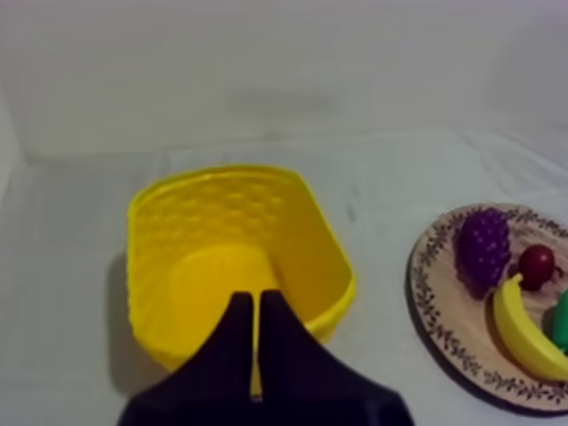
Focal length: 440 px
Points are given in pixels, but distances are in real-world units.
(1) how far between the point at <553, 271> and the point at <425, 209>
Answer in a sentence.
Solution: It's about 8.2 inches.
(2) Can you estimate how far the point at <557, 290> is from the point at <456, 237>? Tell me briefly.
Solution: About 6.3 inches apart.
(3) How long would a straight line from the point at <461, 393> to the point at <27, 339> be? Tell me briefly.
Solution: Approximately 18.9 inches.
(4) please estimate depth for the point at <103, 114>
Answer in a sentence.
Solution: I'd estimate 26.1 inches.
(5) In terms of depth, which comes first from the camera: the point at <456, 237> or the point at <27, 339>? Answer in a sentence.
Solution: The closer one is the point at <27, 339>.
